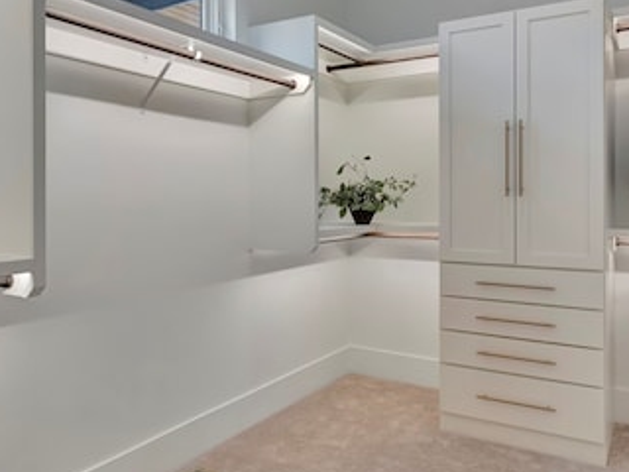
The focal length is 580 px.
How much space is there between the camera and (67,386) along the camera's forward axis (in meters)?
2.13

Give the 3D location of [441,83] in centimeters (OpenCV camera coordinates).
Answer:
(62, -74, 282)

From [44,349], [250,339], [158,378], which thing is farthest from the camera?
[250,339]

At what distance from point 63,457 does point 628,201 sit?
9.14 feet

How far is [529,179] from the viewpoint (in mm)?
2642

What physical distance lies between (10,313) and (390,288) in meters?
2.36

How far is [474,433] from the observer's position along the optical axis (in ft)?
9.37

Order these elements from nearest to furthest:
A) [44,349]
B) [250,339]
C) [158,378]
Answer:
[44,349] < [158,378] < [250,339]

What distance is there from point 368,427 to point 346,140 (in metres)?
1.76

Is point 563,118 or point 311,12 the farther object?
point 311,12

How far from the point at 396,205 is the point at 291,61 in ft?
3.68

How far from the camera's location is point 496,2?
11.1ft

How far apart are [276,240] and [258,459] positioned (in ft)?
3.29

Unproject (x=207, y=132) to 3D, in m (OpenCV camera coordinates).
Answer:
(-0.49, -0.48, 2.68)

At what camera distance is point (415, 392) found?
3.52 metres

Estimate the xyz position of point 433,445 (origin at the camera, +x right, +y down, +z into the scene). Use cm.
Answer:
(57, 99, 279)

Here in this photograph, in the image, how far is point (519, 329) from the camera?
8.89 ft

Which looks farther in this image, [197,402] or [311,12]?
[311,12]

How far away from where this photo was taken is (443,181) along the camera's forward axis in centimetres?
284

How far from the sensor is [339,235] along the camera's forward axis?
3009 millimetres

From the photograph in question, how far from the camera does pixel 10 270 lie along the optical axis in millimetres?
1458

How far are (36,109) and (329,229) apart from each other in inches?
73.4

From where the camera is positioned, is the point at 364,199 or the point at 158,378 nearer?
the point at 158,378
